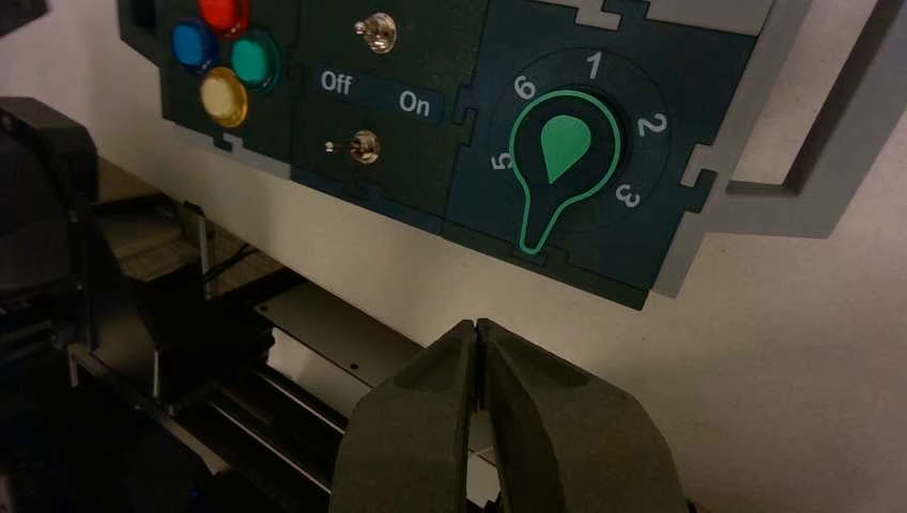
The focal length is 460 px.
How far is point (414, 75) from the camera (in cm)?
20.8
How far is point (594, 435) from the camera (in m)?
0.072
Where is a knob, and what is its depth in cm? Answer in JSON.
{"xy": [564, 151], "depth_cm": 16.9}
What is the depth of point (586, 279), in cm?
20.1
